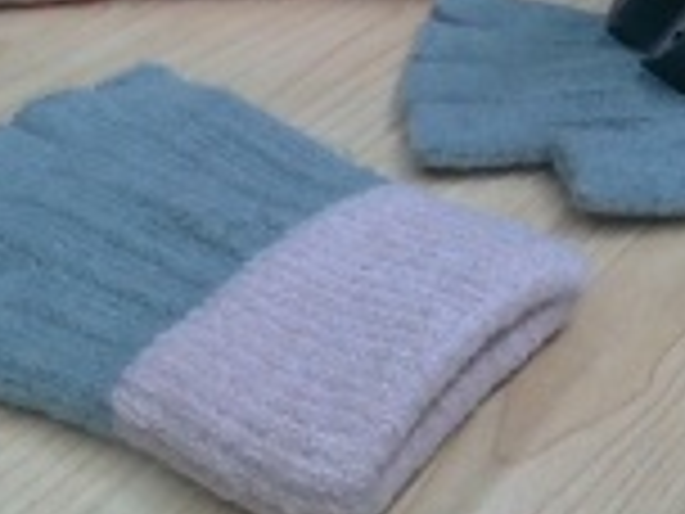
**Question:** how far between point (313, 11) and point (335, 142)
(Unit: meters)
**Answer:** ~0.087 metres

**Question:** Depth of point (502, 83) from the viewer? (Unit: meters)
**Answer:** 0.260 metres or so.

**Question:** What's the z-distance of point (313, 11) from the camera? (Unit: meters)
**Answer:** I'd estimate 0.328 metres.

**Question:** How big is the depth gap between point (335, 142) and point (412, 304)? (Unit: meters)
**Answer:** Roughly 0.085 metres.

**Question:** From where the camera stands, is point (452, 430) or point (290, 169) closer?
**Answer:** Point (452, 430), by the look of it.

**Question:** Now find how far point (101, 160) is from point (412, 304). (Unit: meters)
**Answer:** I'd say 0.098 metres.

